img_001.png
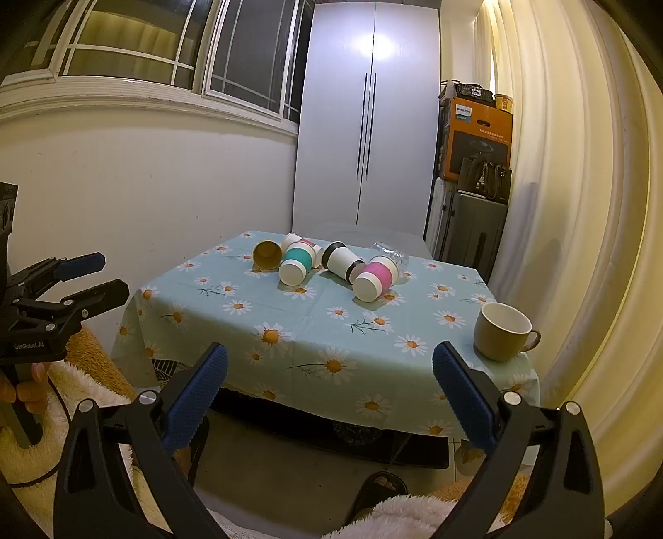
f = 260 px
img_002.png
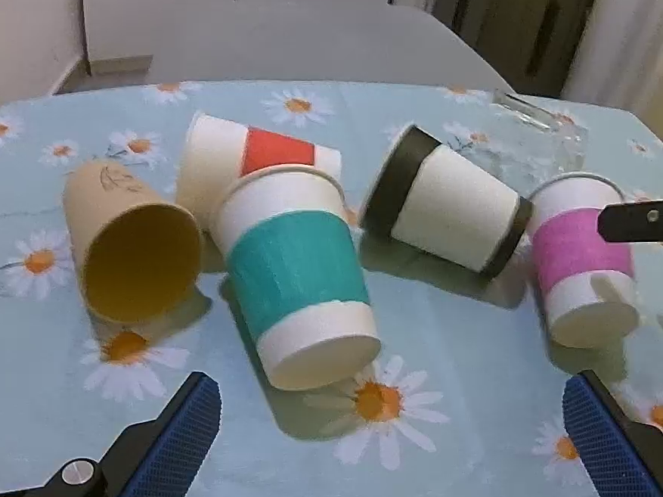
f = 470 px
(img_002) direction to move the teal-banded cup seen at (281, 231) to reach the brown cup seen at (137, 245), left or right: left
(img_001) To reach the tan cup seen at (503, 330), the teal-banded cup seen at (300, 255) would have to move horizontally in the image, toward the right.
